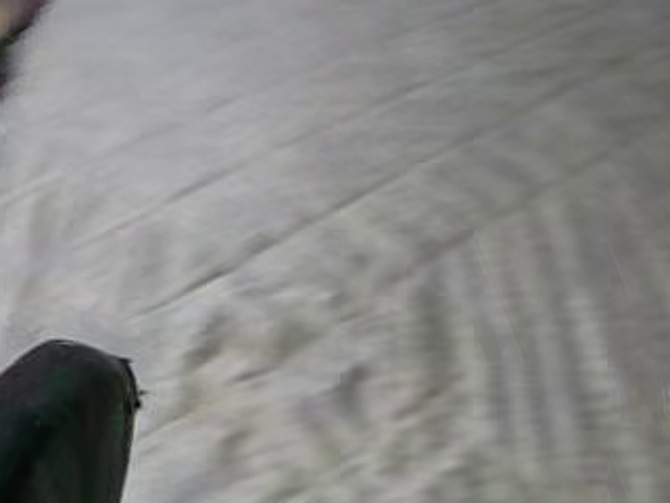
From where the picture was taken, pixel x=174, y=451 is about 49.7 centimeters away.
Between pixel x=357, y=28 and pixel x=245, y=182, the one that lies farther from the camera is pixel x=357, y=28.
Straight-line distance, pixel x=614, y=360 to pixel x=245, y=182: 32.9 centimeters.
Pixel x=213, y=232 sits 66.2 centimeters from the camera.
